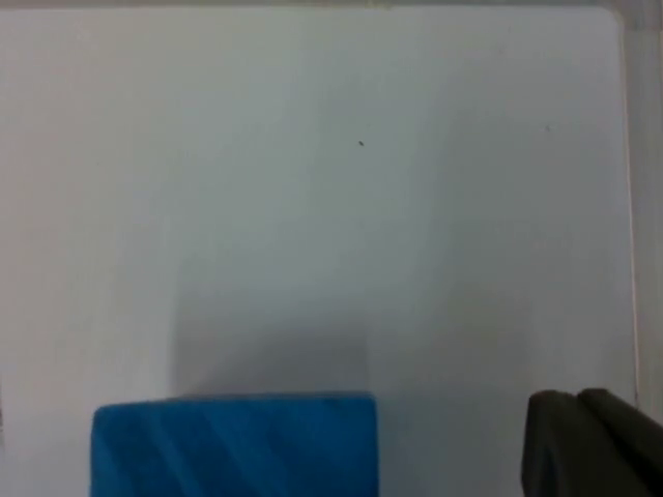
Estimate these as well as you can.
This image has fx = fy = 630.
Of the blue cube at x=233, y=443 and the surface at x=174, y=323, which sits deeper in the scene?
the surface at x=174, y=323
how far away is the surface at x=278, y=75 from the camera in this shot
approximately 7.0 in
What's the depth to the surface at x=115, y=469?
approximately 4.3 in
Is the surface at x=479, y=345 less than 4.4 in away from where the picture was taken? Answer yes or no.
no
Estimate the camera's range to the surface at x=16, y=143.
approximately 7.0 in
